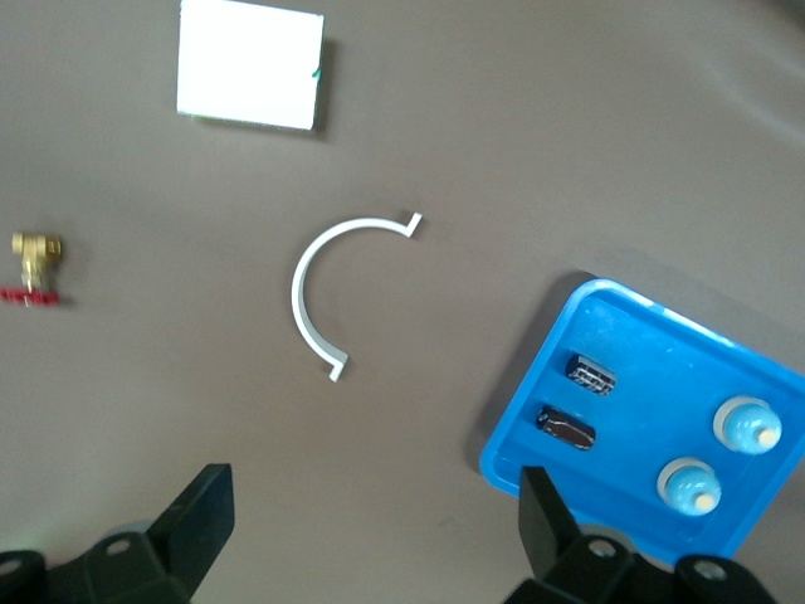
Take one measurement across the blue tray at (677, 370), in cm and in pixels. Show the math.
True span: about 25.4 cm
Opposite edges: (607, 525), (705, 328)
Apparent span = sqrt((705 - 607)^2 + (525 - 328)^2) = 220 px
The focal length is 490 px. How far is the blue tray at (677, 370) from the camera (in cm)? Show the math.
Depth = focal length * true span / apparent span = 490 * 25.4 / 220 = 56.6 cm
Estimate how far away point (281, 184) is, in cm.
50.9
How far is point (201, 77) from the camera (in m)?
0.452
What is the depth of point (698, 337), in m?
0.523
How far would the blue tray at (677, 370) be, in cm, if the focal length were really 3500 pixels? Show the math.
Depth = focal length * true span / apparent span = 3500 * 25.4 / 220 = 404.1 cm
